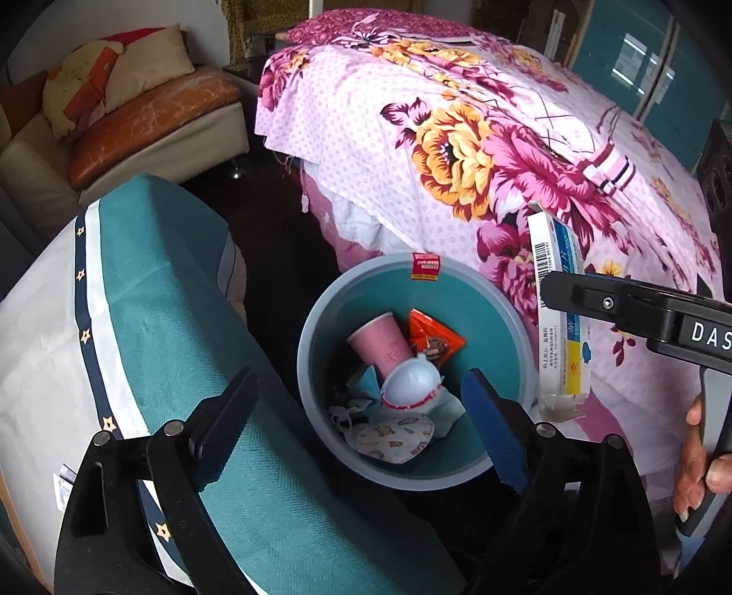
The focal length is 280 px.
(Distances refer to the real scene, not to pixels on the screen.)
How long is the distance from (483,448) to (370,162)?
352 mm

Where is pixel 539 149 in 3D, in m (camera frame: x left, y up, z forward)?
(-0.187, 0.153, 0.216)

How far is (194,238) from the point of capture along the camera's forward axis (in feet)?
1.090

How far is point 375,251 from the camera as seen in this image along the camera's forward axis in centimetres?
47.5

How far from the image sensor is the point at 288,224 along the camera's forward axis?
3.079 feet

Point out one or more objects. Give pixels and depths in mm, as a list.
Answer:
- patterned mask (394, 435): 262 mm
- pink paper cup (382, 339): 338 mm
- pink floral cover (458, 137): 240 mm
- round grey-blue trash bin (305, 348): 237 mm
- pale blue mask (410, 382): 313 mm
- medicine box (558, 321): 112 mm

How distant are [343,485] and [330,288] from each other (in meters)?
0.178

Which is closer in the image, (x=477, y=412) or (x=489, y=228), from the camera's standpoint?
(x=477, y=412)

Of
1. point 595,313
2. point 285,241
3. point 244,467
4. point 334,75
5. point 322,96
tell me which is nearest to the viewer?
point 595,313

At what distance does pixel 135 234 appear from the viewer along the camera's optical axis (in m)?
0.222

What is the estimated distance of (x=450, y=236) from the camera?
0.298m

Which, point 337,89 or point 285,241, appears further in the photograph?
point 285,241

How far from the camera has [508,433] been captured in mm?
71

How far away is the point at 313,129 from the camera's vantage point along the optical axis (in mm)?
386

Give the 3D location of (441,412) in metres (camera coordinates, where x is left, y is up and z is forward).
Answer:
(-0.108, -0.149, 0.334)

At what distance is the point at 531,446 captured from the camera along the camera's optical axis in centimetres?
6.3

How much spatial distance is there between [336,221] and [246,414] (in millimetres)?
415

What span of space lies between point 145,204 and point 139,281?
0.117 metres
